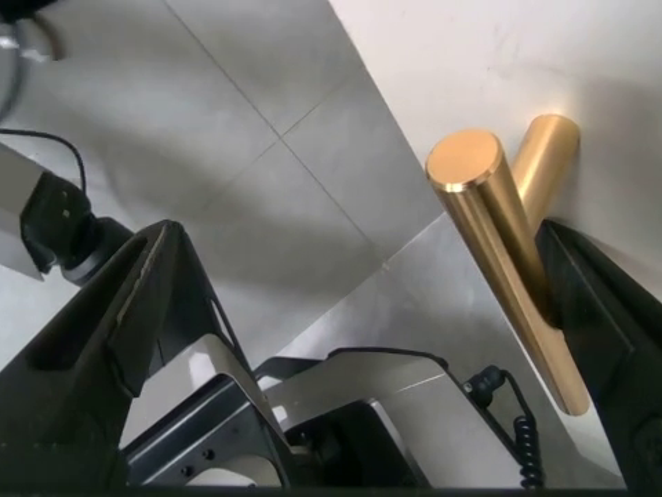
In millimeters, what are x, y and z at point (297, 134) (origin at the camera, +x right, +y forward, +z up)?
(-48, 632, 159)

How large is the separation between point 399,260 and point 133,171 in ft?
1.645

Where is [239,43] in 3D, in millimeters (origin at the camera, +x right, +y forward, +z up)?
(-108, 529, 241)

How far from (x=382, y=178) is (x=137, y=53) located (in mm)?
396

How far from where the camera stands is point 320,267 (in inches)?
32.29

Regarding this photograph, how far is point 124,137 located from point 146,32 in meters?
0.130

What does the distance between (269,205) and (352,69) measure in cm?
22.9

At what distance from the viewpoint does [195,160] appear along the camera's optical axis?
1.994 feet

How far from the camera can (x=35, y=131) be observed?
519 millimetres

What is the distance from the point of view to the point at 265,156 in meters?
0.637

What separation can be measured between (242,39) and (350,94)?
0.164 metres

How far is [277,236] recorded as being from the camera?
0.739 metres

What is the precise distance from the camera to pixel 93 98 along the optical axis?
1.697ft

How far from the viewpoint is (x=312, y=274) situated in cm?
82.5

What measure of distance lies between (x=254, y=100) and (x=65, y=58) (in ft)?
0.701

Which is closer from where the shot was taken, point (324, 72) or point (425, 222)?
point (324, 72)

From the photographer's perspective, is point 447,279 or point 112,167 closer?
point 112,167

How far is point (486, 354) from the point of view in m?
0.746

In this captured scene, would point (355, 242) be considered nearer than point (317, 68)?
No

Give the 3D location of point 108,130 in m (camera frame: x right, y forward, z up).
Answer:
(-0.272, 0.545, 0.144)

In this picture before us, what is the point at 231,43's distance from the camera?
20.68 inches
